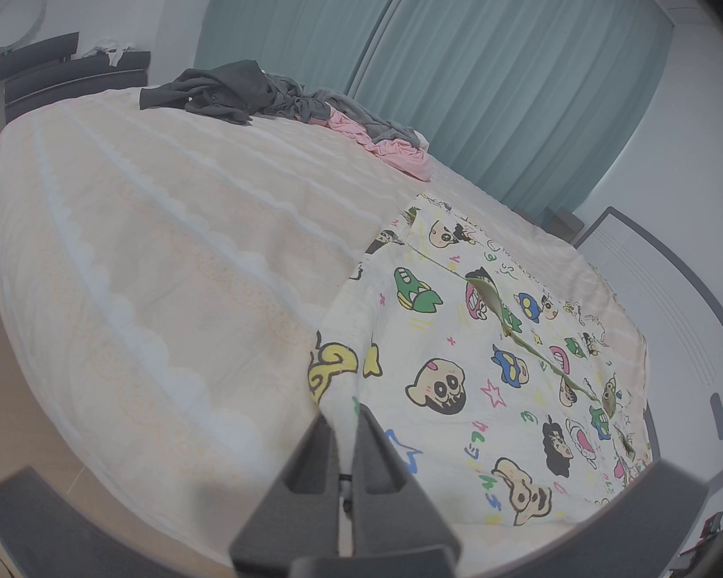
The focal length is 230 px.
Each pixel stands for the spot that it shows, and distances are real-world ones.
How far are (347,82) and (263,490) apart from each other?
5.857ft

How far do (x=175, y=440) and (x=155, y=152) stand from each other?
0.925ft

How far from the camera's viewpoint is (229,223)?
150 millimetres

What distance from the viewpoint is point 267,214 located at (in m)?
0.176

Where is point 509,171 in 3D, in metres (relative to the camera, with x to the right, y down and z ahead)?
(0.978, -0.762, 1.244)

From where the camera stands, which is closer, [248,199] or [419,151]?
[248,199]

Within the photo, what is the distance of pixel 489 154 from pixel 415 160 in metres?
1.157

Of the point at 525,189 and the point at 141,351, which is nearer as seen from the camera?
the point at 141,351

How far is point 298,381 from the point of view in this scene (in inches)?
4.06

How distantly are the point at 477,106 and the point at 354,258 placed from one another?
156.7 centimetres

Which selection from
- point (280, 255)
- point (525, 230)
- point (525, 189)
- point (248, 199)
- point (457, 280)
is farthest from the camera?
point (525, 189)

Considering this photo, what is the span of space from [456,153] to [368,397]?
1.618 m

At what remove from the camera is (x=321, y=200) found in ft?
0.763

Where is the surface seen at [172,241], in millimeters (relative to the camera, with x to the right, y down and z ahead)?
(-121, -31, 116)

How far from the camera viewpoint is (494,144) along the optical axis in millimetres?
1174

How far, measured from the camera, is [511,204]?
4.651 feet

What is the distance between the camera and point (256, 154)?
9.84 inches

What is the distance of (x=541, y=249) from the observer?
646mm

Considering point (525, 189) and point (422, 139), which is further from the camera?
point (525, 189)

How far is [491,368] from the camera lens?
167 mm

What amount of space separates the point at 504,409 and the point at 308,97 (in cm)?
74.3

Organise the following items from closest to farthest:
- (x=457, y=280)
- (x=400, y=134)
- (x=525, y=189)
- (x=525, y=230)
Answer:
1. (x=457, y=280)
2. (x=400, y=134)
3. (x=525, y=230)
4. (x=525, y=189)

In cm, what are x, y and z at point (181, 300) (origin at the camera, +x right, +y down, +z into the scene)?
(-9.5, 0.6, 9.9)
